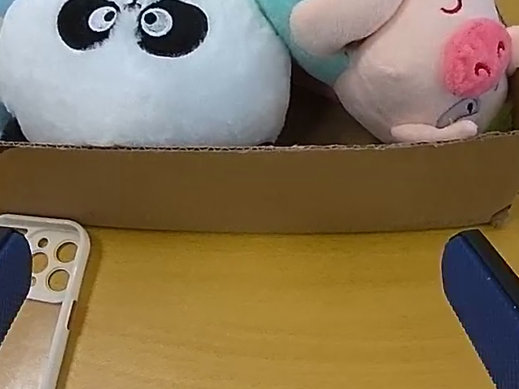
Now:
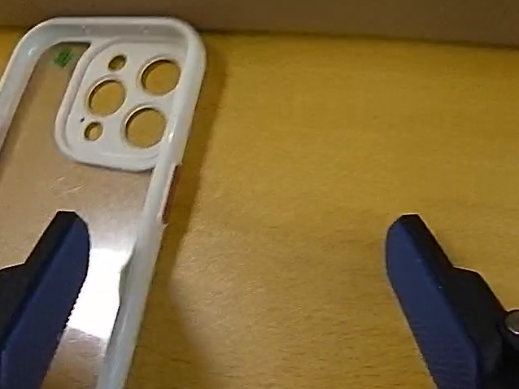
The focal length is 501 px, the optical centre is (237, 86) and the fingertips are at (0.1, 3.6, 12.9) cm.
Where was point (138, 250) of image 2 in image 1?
[54, 343]
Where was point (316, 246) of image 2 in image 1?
[158, 345]
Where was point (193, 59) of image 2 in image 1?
[83, 244]
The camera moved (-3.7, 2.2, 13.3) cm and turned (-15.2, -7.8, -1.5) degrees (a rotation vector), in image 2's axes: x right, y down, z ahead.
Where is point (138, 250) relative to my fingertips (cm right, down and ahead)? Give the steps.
Match in image 1: (54, 343)
Lens distortion: too large to triangulate
Estimated depth ≈ 12.7 cm
Right of the camera ≈ -2.6 cm
Down from the camera ≈ 4.4 cm
From the fingertips = (right, down, depth) − fingertips = (-2.6, 4.4, 12.7) − (0.1, 3.6, 12.9) = (-2.7, 0.8, -0.2) cm
Would closing now pinch that exact spot? maybe
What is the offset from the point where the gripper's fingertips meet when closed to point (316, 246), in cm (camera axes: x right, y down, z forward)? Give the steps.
Match in image 1: (158, 345)
Lens distortion: too large to triangulate
Estimated depth ≈ 12.5 cm
Right of the camera ≈ 2.1 cm
Down from the camera ≈ 4.2 cm
From the fingertips = (right, down, depth) − fingertips = (2.1, 4.2, 12.5) − (0.1, 3.6, 12.9) = (2.0, 0.6, -0.4) cm
Would closing now pinch that exact spot? yes
